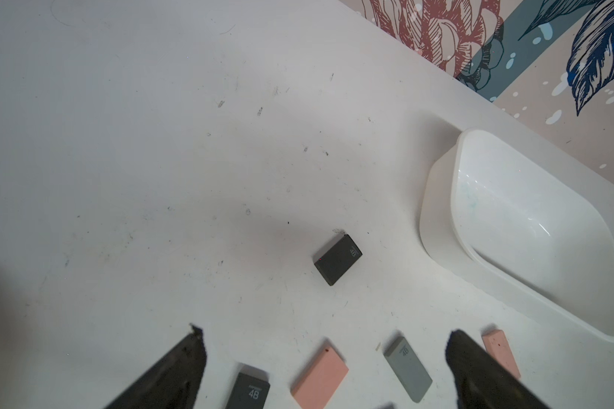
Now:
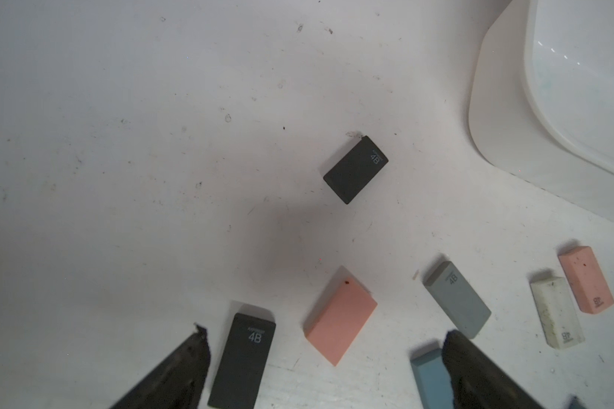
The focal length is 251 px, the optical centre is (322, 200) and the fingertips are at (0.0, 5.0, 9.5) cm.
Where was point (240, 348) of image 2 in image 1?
[241, 403]
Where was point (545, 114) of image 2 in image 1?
[461, 237]
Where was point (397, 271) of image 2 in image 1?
[364, 343]
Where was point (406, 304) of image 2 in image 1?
[370, 371]
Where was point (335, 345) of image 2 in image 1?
[315, 403]
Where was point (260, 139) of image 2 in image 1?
[270, 230]
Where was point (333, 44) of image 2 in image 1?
[328, 163]
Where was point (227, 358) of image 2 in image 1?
out of view
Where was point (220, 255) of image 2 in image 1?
[231, 322]
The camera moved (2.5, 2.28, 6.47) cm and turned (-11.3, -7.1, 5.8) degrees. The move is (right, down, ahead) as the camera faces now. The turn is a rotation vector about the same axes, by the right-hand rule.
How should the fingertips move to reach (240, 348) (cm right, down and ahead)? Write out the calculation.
In image 1: (241, 403)
Lens distortion: small
Corrected for the turn = (241, 403) rotated by (11.3, 7.1, -5.8) degrees = (297, 332)
Disparity in x = 297 - 240 = 57 px
Pixels from centre = 297 - 322 = -25 px
Depth = (focal length × move right - pixels from centre × move ahead) / disparity = (251 × 2.5 - (-25) × 6.47) / 57 = (627.5 - (-161.75)) / 57 = 789.25 / 57 = 13.8 cm
Right of the camera ≈ -4.5 cm
Down from the camera ≈ 7.6 cm
From the fingertips = (right, down, depth) - fingertips = (-4.5, 7.6, 13.8) - (0.0, 5.0, 9.5) = (-4.5, 2.6, 4.3) cm
Would the fingertips close on that exact spot? no
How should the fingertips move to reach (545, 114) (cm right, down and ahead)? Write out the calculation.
In image 1: (461, 237)
Lens distortion: small, but non-square pixels can throw off triangulation
Depth by eye ≈ 14.4 cm
Right of the camera ≈ 12.8 cm
Down from the camera ≈ -4.6 cm
From the fingertips = (right, down, depth) - fingertips = (12.8, -4.6, 14.4) - (0.0, 5.0, 9.5) = (12.8, -9.6, 4.9) cm
Would the fingertips close on that exact spot? no
